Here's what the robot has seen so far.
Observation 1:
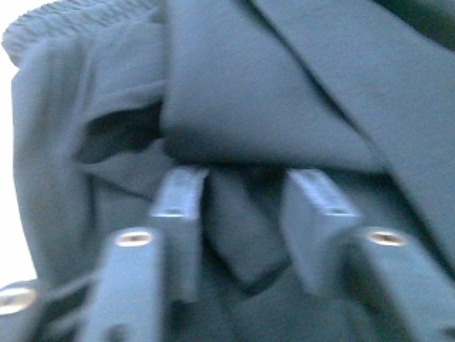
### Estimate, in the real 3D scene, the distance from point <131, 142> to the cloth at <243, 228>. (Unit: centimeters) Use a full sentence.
distance from point <131, 142> to the cloth at <243, 228> is roughly 4.9 cm

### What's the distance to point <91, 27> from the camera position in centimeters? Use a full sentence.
The camera sees point <91, 27> at a depth of 12.4 cm.

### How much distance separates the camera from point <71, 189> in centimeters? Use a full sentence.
Seen from the camera, point <71, 189> lies at a depth of 9.9 cm.

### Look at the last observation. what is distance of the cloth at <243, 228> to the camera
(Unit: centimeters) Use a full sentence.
The scene depth at the cloth at <243, 228> is 9.6 cm.

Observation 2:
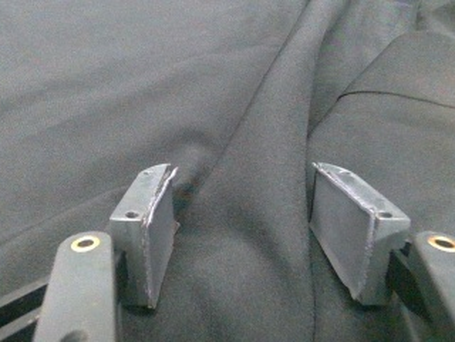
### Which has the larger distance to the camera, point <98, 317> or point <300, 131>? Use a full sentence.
Depth comparison of point <98, 317> and point <300, 131>: the farther is point <300, 131>.

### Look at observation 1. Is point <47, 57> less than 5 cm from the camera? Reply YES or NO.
NO

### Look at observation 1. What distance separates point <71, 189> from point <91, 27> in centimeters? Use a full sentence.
Point <71, 189> and point <91, 27> are 7.0 cm apart.

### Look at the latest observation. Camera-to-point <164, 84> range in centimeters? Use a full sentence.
Point <164, 84> sits 15.2 cm from the camera.

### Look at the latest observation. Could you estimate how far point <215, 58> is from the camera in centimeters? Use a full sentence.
The range from the camera to point <215, 58> is 16.2 cm.

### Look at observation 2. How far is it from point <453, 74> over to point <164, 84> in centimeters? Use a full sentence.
The actual distance between point <453, 74> and point <164, 84> is close to 14.1 cm.

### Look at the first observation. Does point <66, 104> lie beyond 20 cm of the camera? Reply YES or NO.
NO

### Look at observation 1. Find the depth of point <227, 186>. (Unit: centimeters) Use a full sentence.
From the lens, point <227, 186> is about 10.0 cm away.

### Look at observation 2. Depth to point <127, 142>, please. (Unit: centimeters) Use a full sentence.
The distance from the camera to point <127, 142> is 12.4 cm.

